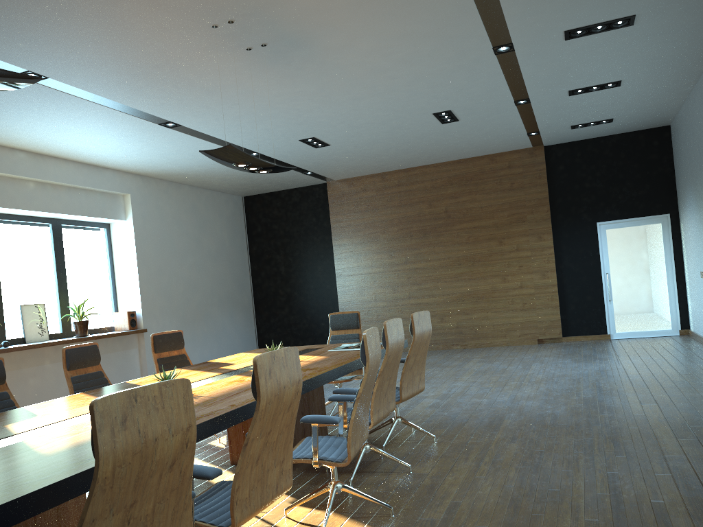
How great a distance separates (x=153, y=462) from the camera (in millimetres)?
1927

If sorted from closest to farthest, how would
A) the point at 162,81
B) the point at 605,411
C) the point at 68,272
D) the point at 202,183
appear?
the point at 605,411, the point at 162,81, the point at 68,272, the point at 202,183

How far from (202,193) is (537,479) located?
389 inches

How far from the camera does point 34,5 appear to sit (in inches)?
179

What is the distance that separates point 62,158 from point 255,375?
7.84 meters

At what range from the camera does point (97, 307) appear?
9.35 metres

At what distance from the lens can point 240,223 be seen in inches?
535

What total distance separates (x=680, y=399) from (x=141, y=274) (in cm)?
824

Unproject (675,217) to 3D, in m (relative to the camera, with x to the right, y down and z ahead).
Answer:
(5.72, -1.30, 10.72)

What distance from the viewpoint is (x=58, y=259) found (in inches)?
369

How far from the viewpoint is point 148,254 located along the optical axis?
34.8ft

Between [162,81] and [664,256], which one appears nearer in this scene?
[162,81]

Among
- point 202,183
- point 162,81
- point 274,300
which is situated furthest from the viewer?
point 274,300

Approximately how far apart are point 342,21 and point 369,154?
534 cm

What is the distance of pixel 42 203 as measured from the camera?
8750 mm

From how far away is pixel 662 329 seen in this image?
428 inches

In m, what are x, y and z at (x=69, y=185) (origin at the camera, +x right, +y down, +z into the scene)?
(-4.25, -1.60, 9.18)

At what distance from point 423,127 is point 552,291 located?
168 inches

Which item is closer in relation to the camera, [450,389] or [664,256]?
[450,389]

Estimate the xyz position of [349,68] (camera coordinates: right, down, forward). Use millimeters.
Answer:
(-18, -2375, 6465)

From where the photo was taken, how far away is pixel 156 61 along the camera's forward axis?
5.80 metres

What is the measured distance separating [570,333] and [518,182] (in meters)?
3.01

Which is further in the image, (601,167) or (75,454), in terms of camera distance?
(601,167)
